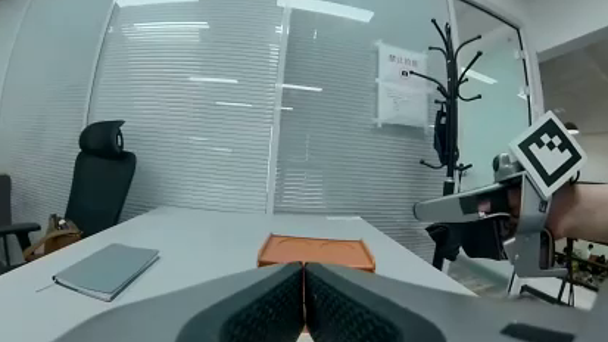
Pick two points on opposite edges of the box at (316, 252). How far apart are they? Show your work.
True span ≈ 25.6 cm
Opposite edges: (259, 249), (373, 256)
Span in pixels = √((373 − 259)² + (256 − 249)²) = 114 px
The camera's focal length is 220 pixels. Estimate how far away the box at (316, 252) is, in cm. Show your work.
Distance = focal length × true span / span in pixels = 220 × 25.6 / 114 = 49.4 cm
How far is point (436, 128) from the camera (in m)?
1.00
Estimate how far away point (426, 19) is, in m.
1.24
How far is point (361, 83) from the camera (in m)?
1.17
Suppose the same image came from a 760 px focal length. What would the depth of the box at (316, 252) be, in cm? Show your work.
Distance = focal length × true span / span in pixels = 760 × 25.6 / 114 = 170.7 cm
